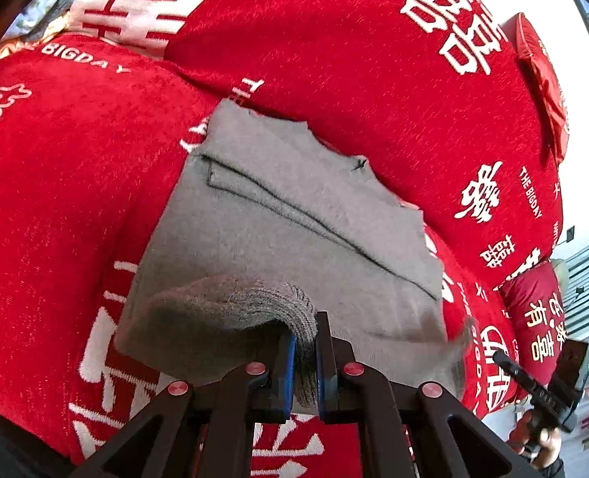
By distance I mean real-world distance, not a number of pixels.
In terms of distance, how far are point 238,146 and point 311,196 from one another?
97mm

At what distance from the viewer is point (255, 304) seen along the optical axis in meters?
0.100

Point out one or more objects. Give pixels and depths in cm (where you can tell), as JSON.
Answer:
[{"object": "grey knit sweater", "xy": [296, 229], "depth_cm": 24.8}, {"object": "red cushion", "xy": [535, 315]}]

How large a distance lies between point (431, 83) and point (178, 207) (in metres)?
0.462

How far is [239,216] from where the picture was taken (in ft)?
0.716

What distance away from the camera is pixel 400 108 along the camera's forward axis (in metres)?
0.375

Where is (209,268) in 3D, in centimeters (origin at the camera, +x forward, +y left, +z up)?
(17.9, 6.3, -2.1)

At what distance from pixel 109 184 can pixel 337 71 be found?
1.174ft

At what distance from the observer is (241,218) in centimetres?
21.8

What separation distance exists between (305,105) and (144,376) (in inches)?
16.19

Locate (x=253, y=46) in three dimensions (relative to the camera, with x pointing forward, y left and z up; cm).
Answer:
(30.9, 6.9, 30.6)

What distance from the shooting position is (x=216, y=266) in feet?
0.598

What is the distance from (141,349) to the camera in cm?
12.3

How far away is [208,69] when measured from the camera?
335 mm

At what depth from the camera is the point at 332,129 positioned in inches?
16.04

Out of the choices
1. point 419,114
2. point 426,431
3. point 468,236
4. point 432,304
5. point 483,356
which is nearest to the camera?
point 426,431

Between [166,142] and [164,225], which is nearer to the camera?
[164,225]

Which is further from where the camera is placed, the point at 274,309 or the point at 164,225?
the point at 164,225
